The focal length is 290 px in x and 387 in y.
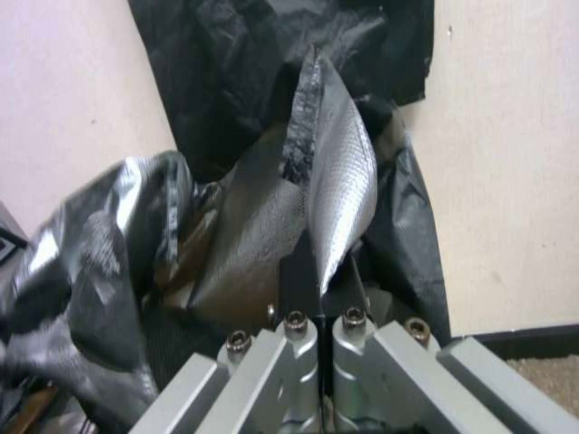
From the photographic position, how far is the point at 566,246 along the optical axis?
1.391 ft

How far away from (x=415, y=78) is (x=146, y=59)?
0.33 meters

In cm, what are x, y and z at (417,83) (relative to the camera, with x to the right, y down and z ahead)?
(13.7, -10.9, 30.9)

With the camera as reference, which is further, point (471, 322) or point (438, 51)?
point (471, 322)

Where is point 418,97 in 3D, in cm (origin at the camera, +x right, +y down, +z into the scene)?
(14.2, -10.0, 31.7)

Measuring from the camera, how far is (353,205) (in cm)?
11.9

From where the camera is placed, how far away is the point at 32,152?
0.46 m

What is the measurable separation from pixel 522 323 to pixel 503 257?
13.4 centimetres

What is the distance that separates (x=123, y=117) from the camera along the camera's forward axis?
412 mm

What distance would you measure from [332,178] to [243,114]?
21.6 cm

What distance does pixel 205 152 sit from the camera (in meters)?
0.34

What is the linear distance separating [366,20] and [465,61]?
135mm

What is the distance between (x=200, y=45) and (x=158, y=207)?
160 millimetres

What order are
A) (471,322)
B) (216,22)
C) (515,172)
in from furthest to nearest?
(471,322)
(515,172)
(216,22)

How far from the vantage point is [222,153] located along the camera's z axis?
34.0cm

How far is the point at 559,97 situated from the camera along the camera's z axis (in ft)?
1.10

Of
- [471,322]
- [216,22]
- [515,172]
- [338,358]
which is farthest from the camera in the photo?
[471,322]

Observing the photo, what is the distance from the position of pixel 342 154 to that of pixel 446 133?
308mm

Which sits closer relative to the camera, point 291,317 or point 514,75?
point 291,317

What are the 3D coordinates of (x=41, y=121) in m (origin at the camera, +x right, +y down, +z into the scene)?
(-0.373, -0.111, 0.433)

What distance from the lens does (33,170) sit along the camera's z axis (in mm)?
478

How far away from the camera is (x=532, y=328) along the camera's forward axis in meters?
0.51

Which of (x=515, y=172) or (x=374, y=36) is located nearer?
(x=374, y=36)
